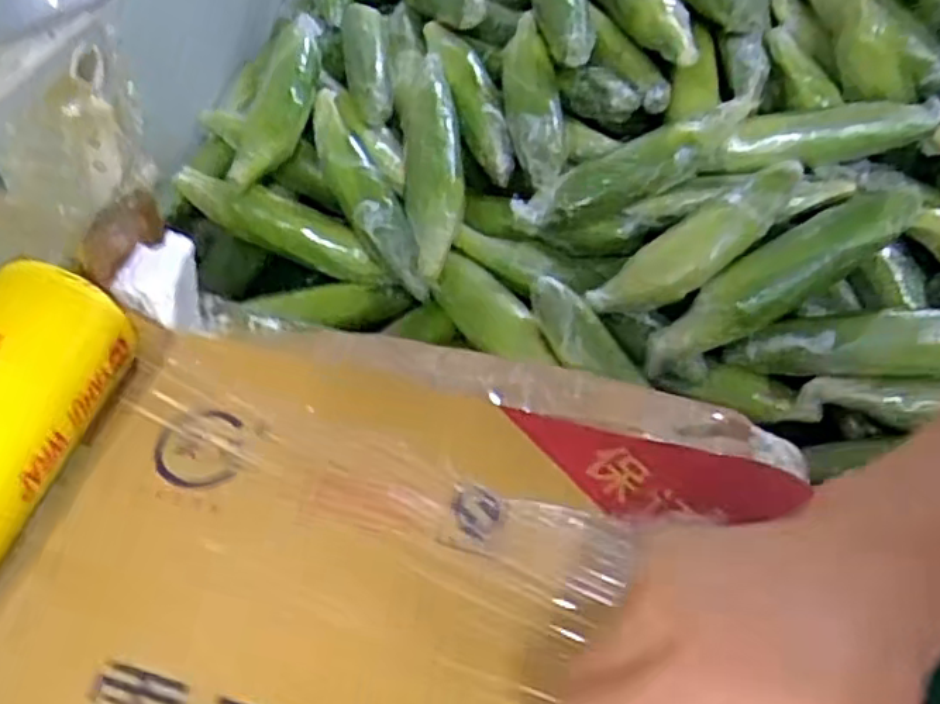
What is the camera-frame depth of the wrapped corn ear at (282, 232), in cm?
82.7
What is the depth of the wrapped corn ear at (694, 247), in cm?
71.3
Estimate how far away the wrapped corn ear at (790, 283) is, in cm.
72.4
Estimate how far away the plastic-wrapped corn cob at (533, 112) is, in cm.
83.6
